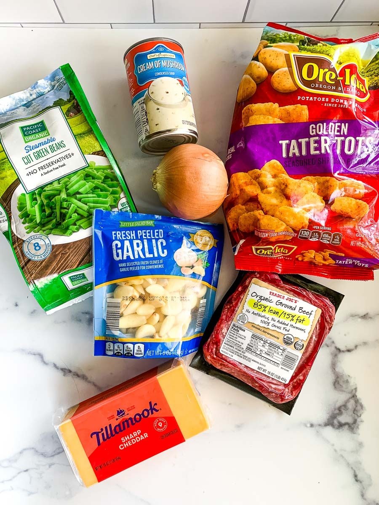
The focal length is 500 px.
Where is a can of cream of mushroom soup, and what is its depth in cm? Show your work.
Pixel: (160, 95)
Endpoints: (151, 38), (169, 149)
Apparent size = √((169 - 151)² + (149 - 38)²) = 112 px
Physical size ≈ 11.1 cm
Depth = focal length · physical size / apparent size = 500 · 11.1 / 112 = 49.6 cm
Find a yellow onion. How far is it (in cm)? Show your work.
Pixel: (190, 181)
Endpoints: (171, 149), (210, 213)
Apparent size = √((210 - 171)² + (213 - 149)²) = 75 px
Physical size ≈ 7.5 cm
Depth = focal length · physical size / apparent size = 500 · 7.5 / 75 = 50.0 cm
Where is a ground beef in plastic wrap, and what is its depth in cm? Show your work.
Pixel: (252, 374)
Endpoints: (230, 374), (321, 295)
Apparent size = √((321 - 230)² + (374 - 295)²) = 121 px
Physical size ≈ 12.8 cm
Depth = focal length · physical size / apparent size = 500 · 12.8 / 121 = 52.9 cm
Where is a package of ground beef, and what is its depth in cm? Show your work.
Pixel: (268, 335)
Endpoints: (224, 381), (316, 283)
Apparent size = √((316 - 224)² + (381 - 283)²) = 134 px
Physical size ≈ 14.1 cm
Depth = focal length · physical size / apparent size = 500 · 14.1 / 134 = 52.6 cm
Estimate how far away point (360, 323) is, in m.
0.56
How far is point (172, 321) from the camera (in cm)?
51.5
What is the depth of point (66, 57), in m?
0.55
